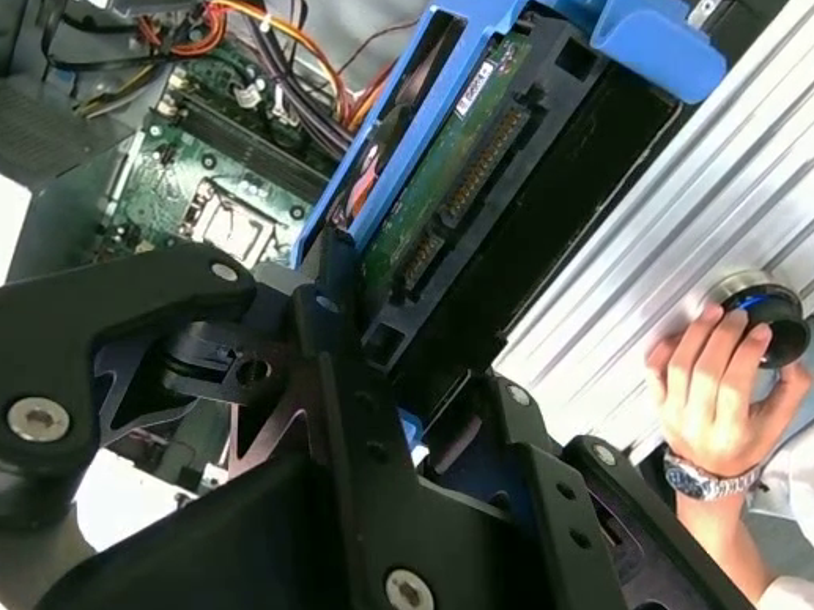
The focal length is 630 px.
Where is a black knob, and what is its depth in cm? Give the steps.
Position in the image: (765, 309)
Edges: (735, 272), (798, 357)
Apparent size = √((798 - 735)² + (357 - 272)²) = 106 px
Actual size ≈ 7.6 cm
Depth = focal length × actual size / apparent size = 630 × 7.6 / 106 = 45.2 cm
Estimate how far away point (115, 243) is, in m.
0.497
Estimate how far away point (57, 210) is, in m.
0.388
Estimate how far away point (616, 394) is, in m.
0.547
